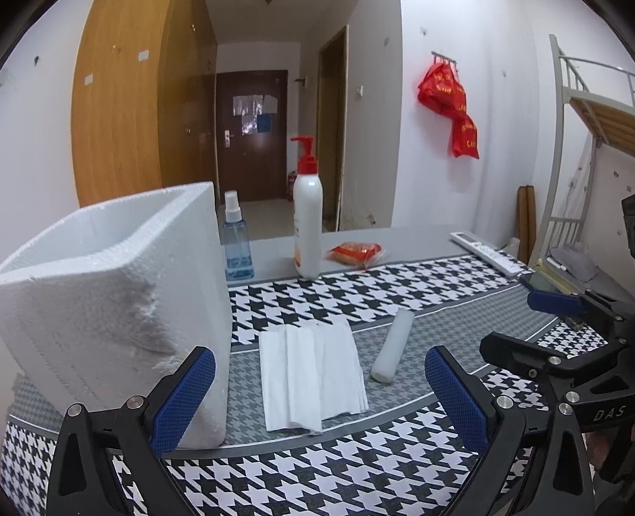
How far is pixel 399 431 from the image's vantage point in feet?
0.528

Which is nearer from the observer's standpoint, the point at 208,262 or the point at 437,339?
the point at 208,262

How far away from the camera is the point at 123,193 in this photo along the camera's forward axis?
1.039 m

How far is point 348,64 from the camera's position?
160.9 cm

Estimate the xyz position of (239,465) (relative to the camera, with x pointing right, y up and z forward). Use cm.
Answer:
(-5.8, -15.0, 13.3)

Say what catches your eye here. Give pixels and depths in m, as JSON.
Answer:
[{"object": "white foam roll", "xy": [392, 346], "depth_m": 0.235}, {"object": "folded white tissue", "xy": [313, 375], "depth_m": 0.211}, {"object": "white foam box", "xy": [107, 313], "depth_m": 0.076}]

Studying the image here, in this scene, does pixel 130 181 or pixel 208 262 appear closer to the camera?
pixel 208 262

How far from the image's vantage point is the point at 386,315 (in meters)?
0.296

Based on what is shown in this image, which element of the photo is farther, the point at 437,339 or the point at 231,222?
the point at 231,222

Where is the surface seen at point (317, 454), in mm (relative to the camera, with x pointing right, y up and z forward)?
(0, -144, 146)

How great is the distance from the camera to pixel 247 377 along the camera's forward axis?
0.211m

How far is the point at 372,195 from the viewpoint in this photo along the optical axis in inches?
64.32

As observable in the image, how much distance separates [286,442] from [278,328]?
13.5 centimetres

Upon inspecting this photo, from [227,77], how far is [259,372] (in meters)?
3.920

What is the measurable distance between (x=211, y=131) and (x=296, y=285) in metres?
3.329

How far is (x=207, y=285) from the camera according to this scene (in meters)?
0.183

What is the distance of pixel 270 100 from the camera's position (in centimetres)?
312.4

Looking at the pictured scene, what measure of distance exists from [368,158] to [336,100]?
1.271m
